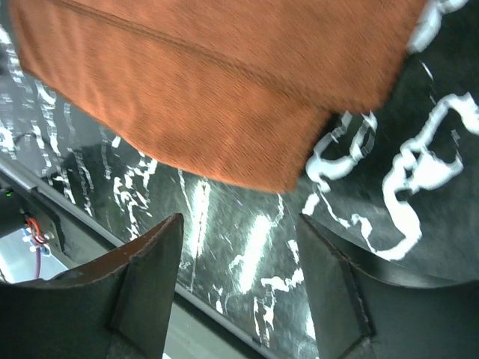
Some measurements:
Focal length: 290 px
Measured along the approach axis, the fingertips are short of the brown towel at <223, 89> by 6.5 cm.
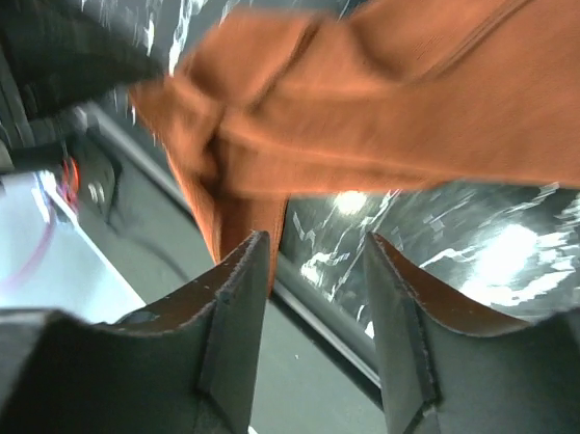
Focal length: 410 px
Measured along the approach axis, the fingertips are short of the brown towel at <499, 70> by 8.3 cm.
